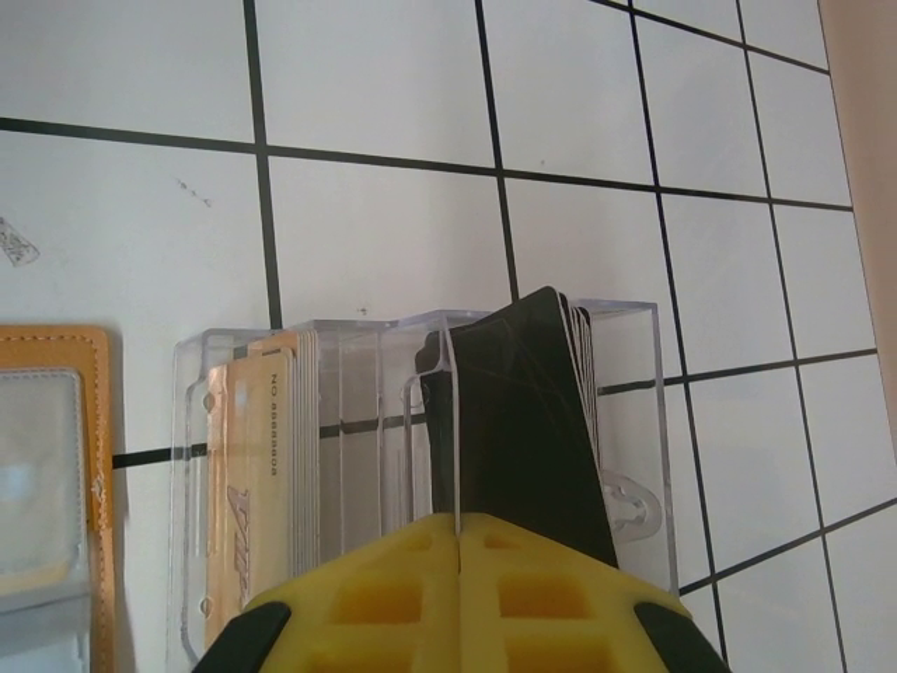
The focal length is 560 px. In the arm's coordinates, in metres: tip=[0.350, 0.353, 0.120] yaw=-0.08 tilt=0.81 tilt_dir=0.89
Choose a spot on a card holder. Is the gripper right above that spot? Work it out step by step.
Card holder: pixel (58, 571)
Where the gripper would land: (296, 498)
Gap right in the picture ≈ -0.063 m
Gap up in the picture ≈ -0.014 m
Picture right, in the arm's axes = (cos(yaw), sin(yaw)) = (cos(-0.08), sin(-0.08)) = (0.997, -0.080)
Picture up, in the arm's axes = (-sin(yaw), cos(yaw)) = (0.080, 0.997)
Move = gap right * picture right + gap up * picture up = -0.063 * (0.997, -0.080) + (-0.014) * (0.080, 0.997) = (-0.064, -0.009) m
Goal = tip + move = (0.350, 0.353) + (-0.064, -0.009) = (0.286, 0.344) m
Length of the move = sqrt((-0.064)^2 + (-0.009)^2) = 0.065 m
Lined up (within 0.02 m)? 0.065 >= 0.02, so no
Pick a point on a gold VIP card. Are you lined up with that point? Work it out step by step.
Gold VIP card: pixel (250, 403)
Where the gripper would land: (296, 498)
Gap right in the picture ≈ -0.022 m
Gap up in the picture ≈ 0.028 m
Picture right, in the arm's axes = (cos(yaw), sin(yaw)) = (cos(-0.08), sin(-0.08)) = (0.997, -0.080)
Picture up, in the arm's axes = (-sin(yaw), cos(yaw)) = (0.080, 0.997)
Move = gap right * picture right + gap up * picture up = -0.022 * (0.997, -0.080) + 0.028 * (0.080, 0.997) = (-0.020, 0.030) m
Goal = tip + move = (0.350, 0.353) + (-0.020, 0.030) = (0.330, 0.383) m
Length of the move = sqrt((-0.020)^2 + 0.030^2) = 0.036 m
Lined up (within 0.02 m)? 0.036 >= 0.02, so no
